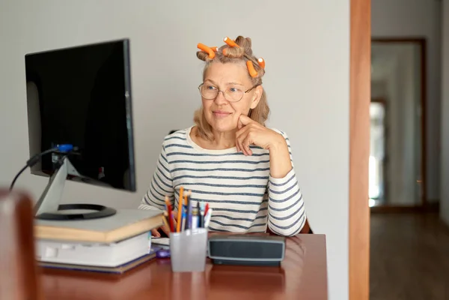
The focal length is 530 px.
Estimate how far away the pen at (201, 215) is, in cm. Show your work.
Opposite edges: (201, 203), (201, 227)
Physical size parallel to the image plane ≈ 5.0 cm
Size in the image = 227 − 203 = 24 px
Depth = focal length × physical size / size in the image = 530 × 5.0 / 24 = 110.4 cm
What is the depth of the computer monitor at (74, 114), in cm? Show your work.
Opposite edges: (126, 38), (126, 191)
Physical size parallel to the image plane ≈ 32.4 cm
Size in the image = 191 − 38 = 153 px
Depth = focal length × physical size / size in the image = 530 × 32.4 / 153 = 112.2 cm
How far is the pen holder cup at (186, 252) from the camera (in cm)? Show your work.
Opposite edges: (188, 229), (188, 272)
Physical size parallel to the image plane ≈ 8.6 cm
Size in the image = 272 − 229 = 43 px
Depth = focal length × physical size / size in the image = 530 × 8.6 / 43 = 106.0 cm
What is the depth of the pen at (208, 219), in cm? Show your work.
Opposite edges: (210, 208), (205, 227)
Physical size parallel to the image plane ≈ 4.2 cm
Size in the image = √((210 − 205)² + (227 − 208)²) = 20 px
Depth = focal length × physical size / size in the image = 530 × 4.2 / 20 = 111.3 cm
